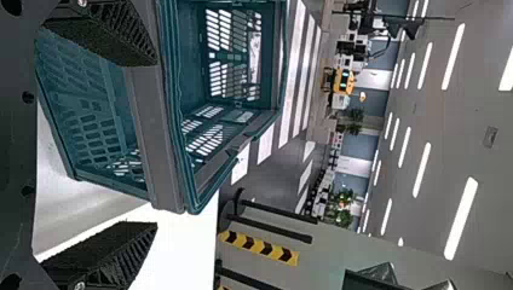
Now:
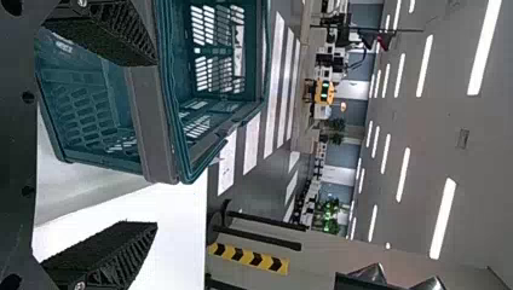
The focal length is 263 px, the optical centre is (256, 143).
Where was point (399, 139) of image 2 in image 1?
[420, 133]
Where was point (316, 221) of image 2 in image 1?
[328, 211]
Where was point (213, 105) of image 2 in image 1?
[226, 114]
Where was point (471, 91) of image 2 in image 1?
[503, 86]
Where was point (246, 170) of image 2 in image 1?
[260, 160]
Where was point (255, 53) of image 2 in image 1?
[272, 61]
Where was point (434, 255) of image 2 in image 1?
[449, 256]
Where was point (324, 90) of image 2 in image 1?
[344, 79]
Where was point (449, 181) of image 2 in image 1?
[471, 181]
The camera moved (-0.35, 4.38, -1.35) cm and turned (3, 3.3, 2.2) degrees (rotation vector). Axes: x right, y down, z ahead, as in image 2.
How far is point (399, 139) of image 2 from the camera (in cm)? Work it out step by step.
Same point in image 1: (420, 133)
Lens distortion: small
With the camera's turn undone = (420, 133) rotated by (-3, -3.3, -2.2) degrees = (399, 141)
Parallax in y = 141 - 139 = 2 px, too small to triangulate
Depth by eye ~ 660.6 cm
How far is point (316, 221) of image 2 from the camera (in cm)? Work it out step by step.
Same point in image 1: (328, 211)
Lens distortion: small
With the camera's turn undone = (328, 211) rotated by (-3, -3.3, -2.2) degrees = (316, 222)
Parallax in y = 222 - 221 = 1 px, too small to triangulate
Depth by eye ~ 1007.4 cm
